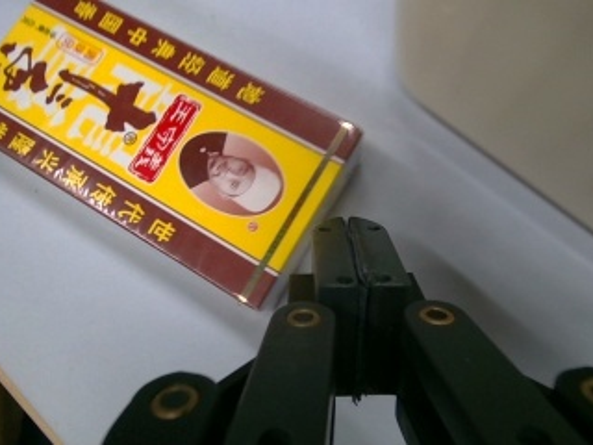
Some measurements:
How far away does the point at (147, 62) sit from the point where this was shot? 12.7cm
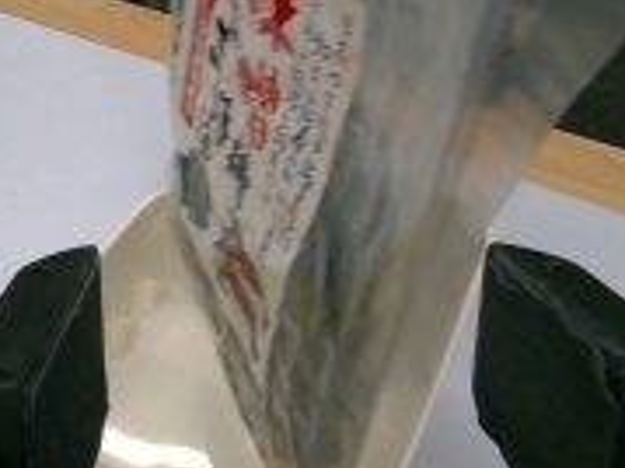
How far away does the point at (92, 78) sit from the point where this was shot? 46.1cm
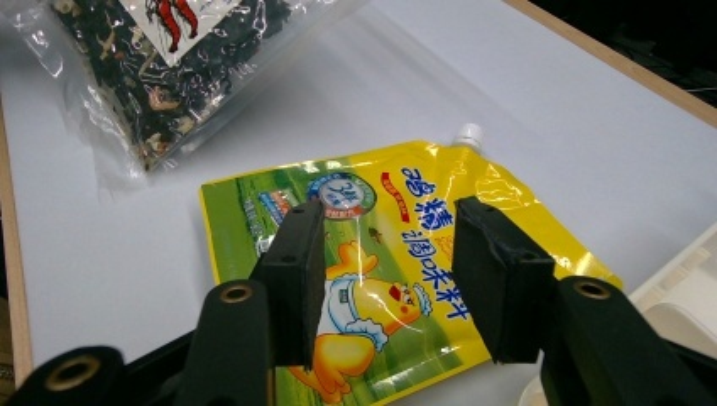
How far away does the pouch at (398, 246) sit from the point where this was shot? 20.7cm
